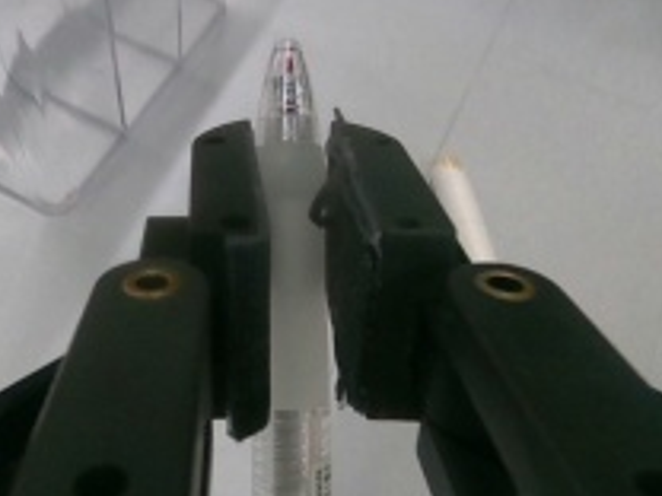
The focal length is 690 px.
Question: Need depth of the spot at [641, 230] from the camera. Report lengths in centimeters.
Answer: Roughly 26.9 centimeters.

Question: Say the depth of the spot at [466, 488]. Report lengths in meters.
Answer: Roughly 0.079 meters.

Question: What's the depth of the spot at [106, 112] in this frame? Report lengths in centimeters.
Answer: Roughly 23.2 centimeters.

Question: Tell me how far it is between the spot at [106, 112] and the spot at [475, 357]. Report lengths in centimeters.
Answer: Roughly 19.3 centimeters.

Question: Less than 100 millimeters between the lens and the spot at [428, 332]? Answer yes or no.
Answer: Yes.

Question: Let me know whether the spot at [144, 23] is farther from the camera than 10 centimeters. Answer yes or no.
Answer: Yes.

